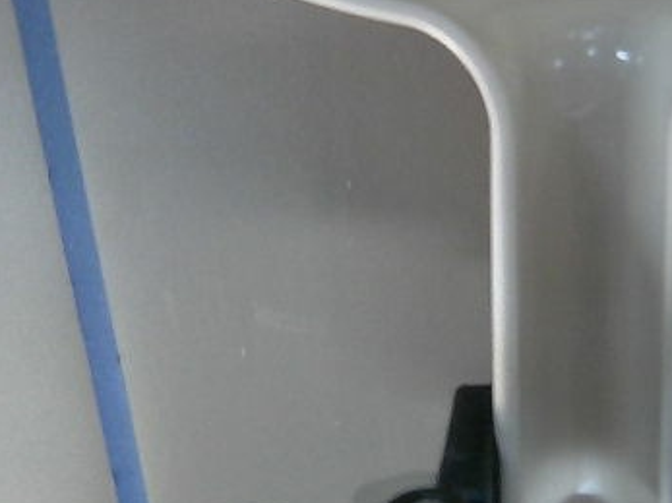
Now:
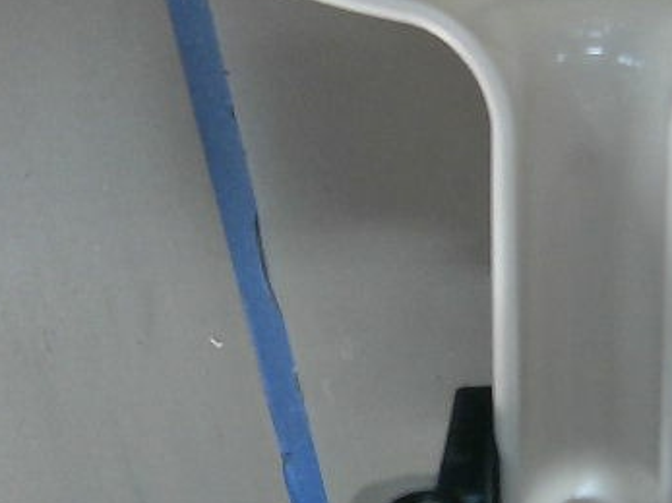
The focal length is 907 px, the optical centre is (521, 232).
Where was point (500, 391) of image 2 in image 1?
moved
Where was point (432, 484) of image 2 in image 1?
on the gripper
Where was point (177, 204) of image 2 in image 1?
out of view
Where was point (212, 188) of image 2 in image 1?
out of view
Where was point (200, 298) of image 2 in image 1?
out of view
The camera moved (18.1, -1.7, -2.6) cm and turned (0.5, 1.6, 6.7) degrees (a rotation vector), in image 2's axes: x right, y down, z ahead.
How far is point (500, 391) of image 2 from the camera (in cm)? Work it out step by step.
Match in image 1: it moved, so can't triangulate
Estimated depth ≈ 14.7 cm
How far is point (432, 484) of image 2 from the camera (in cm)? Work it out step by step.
Match in image 1: it moves with the camera, so can't triangulate
Estimated depth ≈ 11.8 cm
